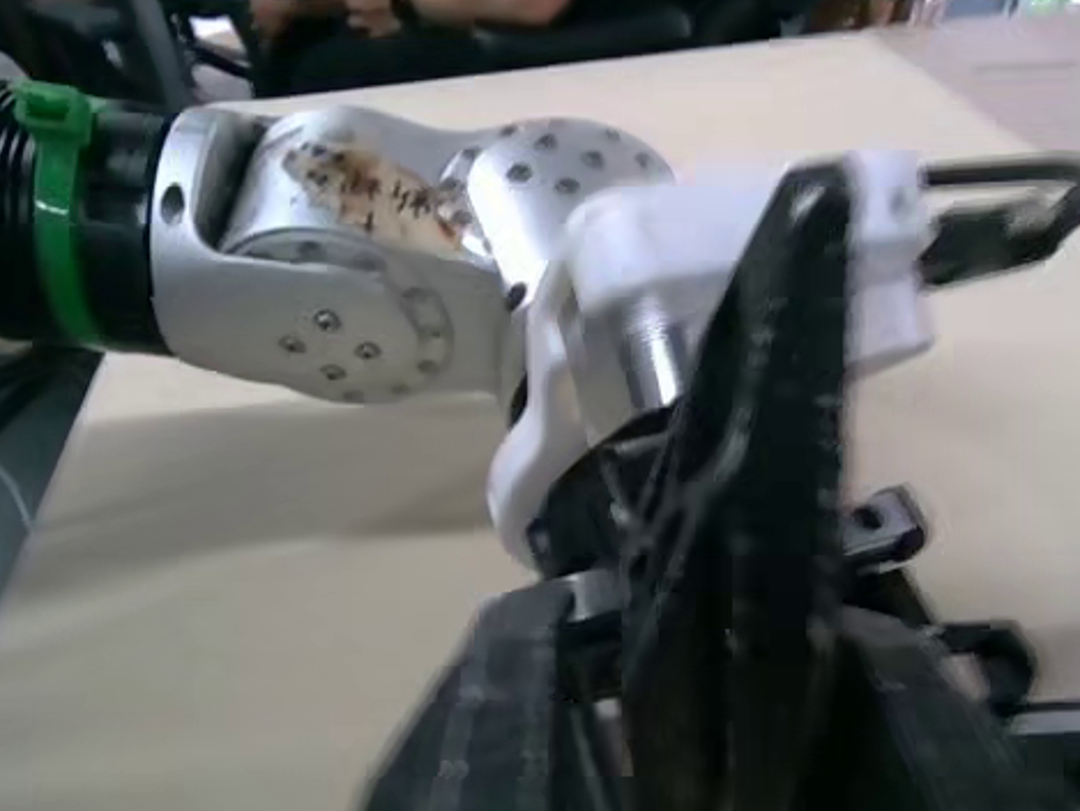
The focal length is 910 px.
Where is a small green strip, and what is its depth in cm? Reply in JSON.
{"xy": [56, 114], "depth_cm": 18.3}
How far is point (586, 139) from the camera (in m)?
0.21
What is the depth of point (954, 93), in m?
0.48
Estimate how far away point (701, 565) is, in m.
0.07
